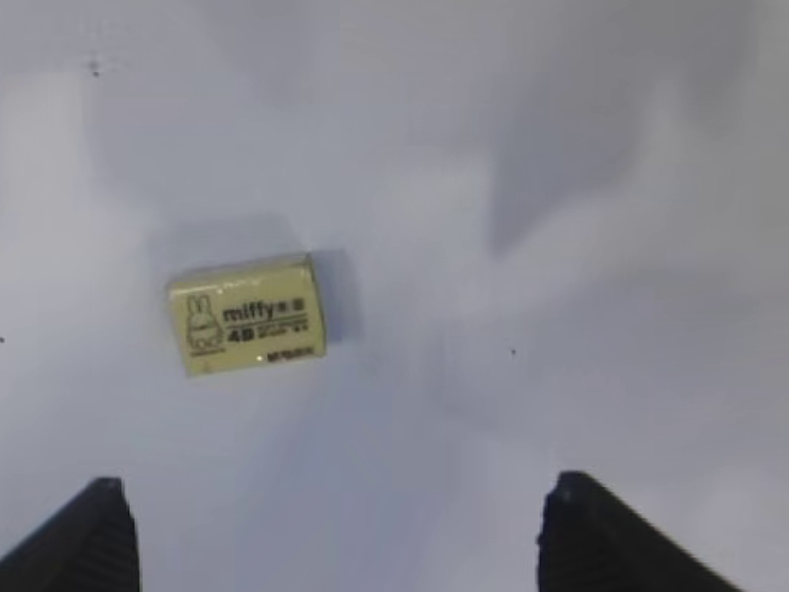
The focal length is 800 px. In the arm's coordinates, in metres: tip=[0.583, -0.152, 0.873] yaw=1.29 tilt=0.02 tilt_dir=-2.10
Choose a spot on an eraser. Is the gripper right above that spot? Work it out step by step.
Eraser: pixel (248, 315)
Going straight down, the gripper lands at: (335, 309)
Gap right in the picture ~ -0.019 m
Gap up in the picture ~ 0.003 m
Picture right, in the arm's axes = (cos(yaw), sin(yaw)) = (cos(1.29), sin(1.29)) = (0.277, 0.961)
Picture up, in the arm's axes = (-sin(yaw), cos(yaw)) = (-0.961, 0.277)
Move = gap right * picture right + gap up * picture up = -0.019 * (0.277, 0.961) + 0.003 * (-0.961, 0.277) = (-0.008, -0.017) m
Target = tip + move = (0.583, -0.152) + (-0.008, -0.017) = (0.575, -0.169) m
Length of the move = sqrt((-0.008)**2 + (-0.017)**2) = 0.019 m
Lined up (within 0.02 m)? 0.019 < 0.02, so yes
